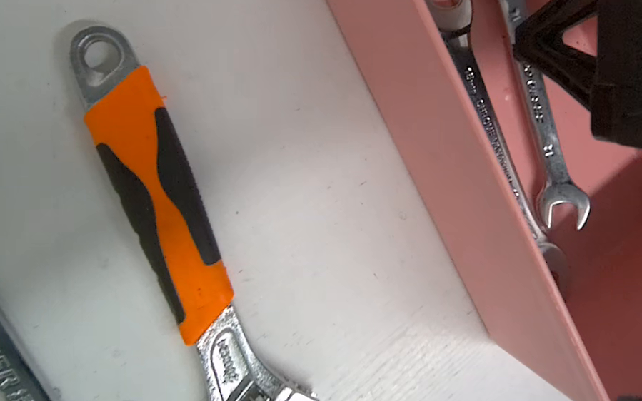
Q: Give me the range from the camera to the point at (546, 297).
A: 0.157 metres
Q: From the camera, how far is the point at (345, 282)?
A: 0.226 metres
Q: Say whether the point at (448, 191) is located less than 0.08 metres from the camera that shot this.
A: nope
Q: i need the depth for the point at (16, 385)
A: 0.194 metres
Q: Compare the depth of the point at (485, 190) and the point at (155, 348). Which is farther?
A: the point at (155, 348)
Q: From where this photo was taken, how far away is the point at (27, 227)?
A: 0.198 metres
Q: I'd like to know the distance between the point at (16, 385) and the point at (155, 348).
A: 0.045 metres
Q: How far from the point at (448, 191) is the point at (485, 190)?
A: 0.034 metres
